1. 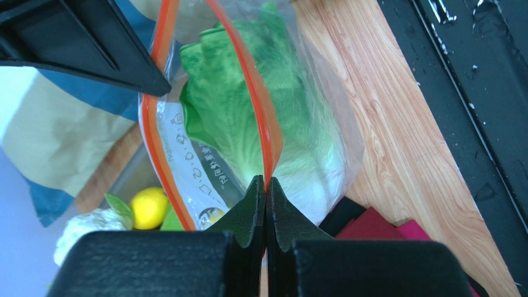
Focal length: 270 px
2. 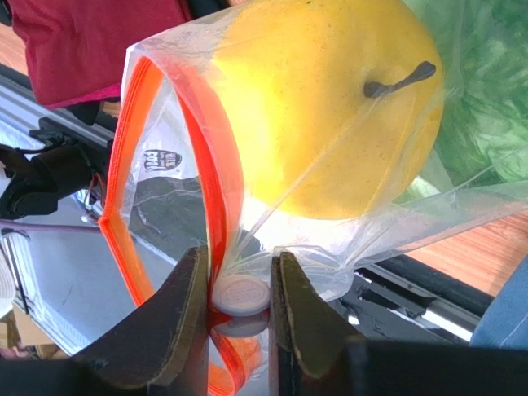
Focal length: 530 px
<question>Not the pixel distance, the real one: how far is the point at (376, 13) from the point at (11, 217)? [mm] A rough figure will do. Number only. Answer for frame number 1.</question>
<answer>727</answer>
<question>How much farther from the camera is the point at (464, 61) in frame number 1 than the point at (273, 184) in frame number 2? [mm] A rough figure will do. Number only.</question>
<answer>169</answer>
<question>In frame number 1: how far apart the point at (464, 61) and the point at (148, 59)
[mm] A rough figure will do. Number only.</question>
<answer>343</answer>
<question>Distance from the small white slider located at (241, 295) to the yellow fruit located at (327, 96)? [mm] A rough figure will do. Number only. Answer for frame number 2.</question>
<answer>61</answer>
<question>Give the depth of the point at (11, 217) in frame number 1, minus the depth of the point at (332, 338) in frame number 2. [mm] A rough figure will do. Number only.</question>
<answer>431</answer>
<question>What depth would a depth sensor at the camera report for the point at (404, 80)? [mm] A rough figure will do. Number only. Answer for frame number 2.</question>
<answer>162</answer>
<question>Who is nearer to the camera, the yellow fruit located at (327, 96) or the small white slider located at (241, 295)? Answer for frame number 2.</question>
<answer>small white slider</answer>
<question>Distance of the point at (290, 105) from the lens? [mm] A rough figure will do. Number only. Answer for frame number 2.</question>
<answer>144</answer>
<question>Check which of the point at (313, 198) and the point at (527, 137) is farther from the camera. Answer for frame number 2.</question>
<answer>point at (527, 137)</answer>
